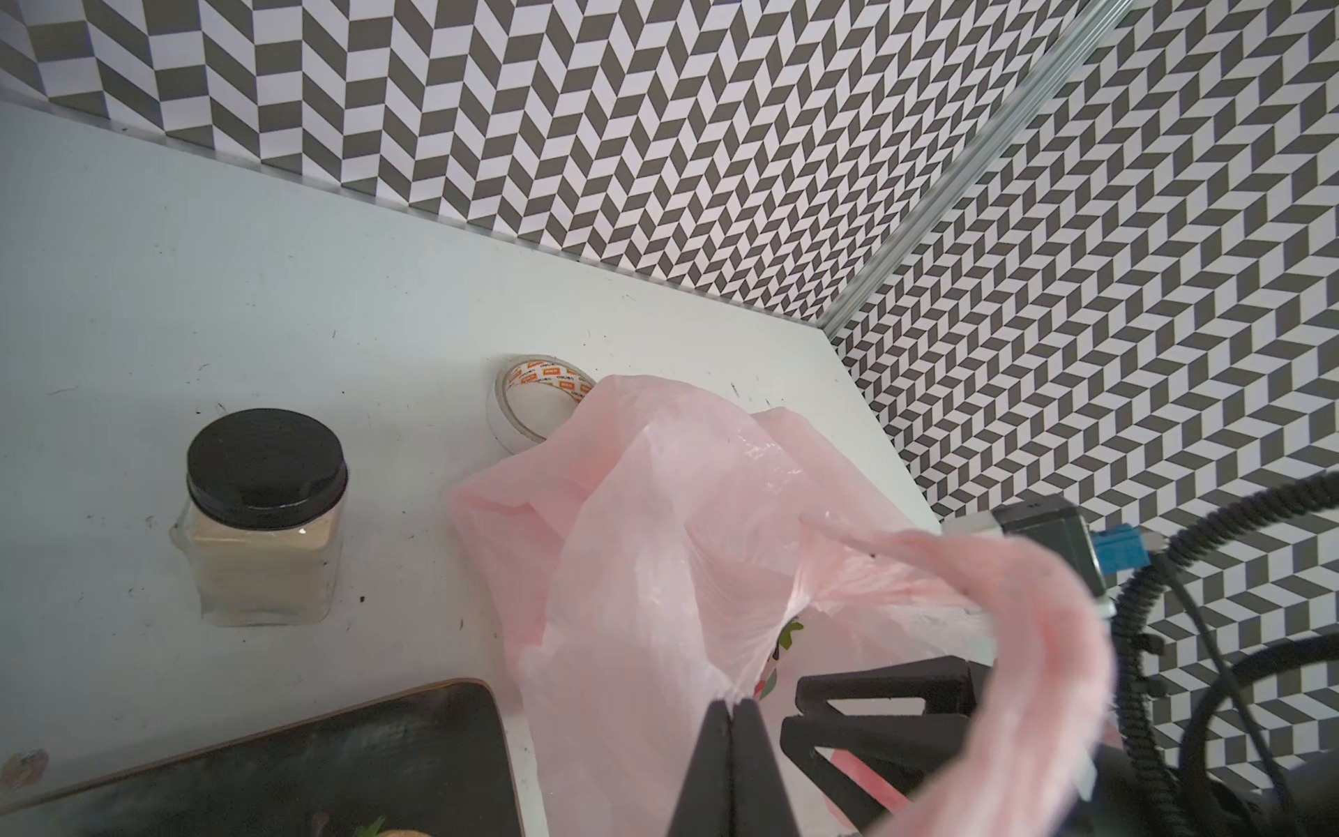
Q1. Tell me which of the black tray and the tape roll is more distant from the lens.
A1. the tape roll

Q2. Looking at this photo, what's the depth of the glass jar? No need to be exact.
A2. 0.17 m

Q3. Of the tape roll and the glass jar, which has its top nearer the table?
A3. the tape roll

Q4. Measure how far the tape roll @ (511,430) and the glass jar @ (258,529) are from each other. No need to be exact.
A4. 0.18 m

